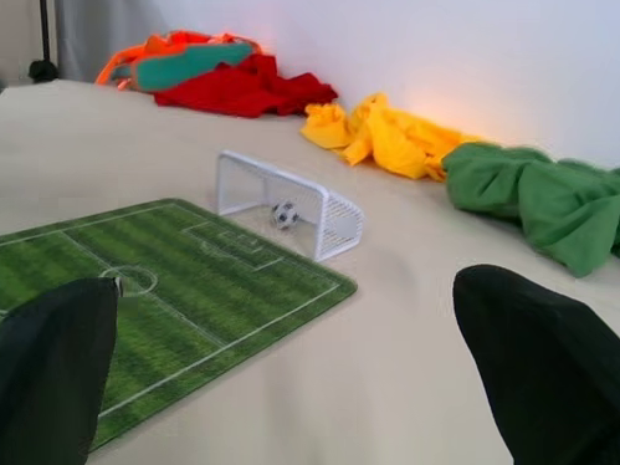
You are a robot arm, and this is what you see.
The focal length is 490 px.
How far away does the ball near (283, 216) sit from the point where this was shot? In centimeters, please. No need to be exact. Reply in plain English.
From where the picture was taken, the ball near (283, 216) is about 42 cm away.
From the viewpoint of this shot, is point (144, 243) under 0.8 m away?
Yes.
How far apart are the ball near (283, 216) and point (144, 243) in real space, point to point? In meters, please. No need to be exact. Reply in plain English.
distance from the ball near (283, 216) to point (144, 243) is roughly 0.13 m
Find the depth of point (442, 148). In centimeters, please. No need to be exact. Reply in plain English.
The camera is separated from point (442, 148) by 66 cm.
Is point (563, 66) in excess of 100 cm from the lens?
No.
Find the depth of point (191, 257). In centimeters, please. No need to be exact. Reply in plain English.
The camera sees point (191, 257) at a depth of 33 cm.
